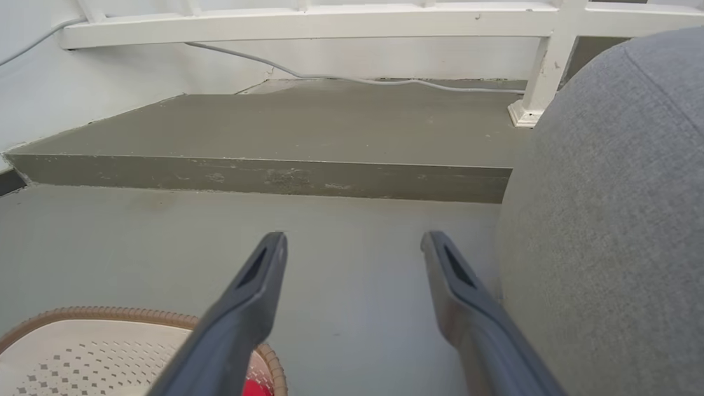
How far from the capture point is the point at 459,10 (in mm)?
520

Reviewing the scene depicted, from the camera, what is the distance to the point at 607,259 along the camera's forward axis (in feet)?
0.585

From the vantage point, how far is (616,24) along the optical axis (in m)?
0.505

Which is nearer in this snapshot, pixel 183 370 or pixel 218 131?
pixel 183 370

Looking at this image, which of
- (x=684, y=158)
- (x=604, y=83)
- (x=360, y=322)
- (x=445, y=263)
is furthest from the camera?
(x=360, y=322)

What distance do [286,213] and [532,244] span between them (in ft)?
1.335

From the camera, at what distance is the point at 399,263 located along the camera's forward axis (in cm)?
49.5

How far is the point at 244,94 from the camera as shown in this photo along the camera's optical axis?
777 mm

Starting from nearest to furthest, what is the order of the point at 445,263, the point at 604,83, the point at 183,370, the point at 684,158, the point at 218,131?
the point at 183,370 < the point at 445,263 < the point at 684,158 < the point at 604,83 < the point at 218,131

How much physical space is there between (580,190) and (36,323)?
0.461 meters

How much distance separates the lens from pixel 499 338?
6.9 centimetres

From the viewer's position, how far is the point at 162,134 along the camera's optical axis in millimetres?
664

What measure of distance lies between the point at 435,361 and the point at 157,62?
793 millimetres

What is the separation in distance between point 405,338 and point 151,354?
0.933ft

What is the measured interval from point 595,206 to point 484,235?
0.335 m

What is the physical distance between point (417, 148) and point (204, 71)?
1.825 feet

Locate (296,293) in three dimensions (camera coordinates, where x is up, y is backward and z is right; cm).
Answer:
(-13.3, -46.7, -7.7)

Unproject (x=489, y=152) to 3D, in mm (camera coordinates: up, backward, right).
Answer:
(73, -563, 222)

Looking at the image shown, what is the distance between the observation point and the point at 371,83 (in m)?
0.698

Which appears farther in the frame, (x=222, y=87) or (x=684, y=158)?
(x=222, y=87)

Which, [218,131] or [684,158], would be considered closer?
[684,158]

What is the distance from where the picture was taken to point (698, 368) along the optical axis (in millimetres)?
120

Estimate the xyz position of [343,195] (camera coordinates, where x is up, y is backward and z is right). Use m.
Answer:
(0.004, -0.605, -0.015)
